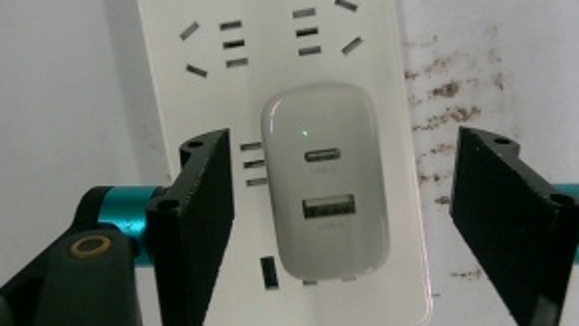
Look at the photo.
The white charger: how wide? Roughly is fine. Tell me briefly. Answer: It measures about 4 centimetres.
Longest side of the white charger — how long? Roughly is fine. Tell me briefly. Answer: I'd put the white charger at 7 centimetres.
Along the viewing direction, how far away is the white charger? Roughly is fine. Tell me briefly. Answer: Depth: 14 centimetres.
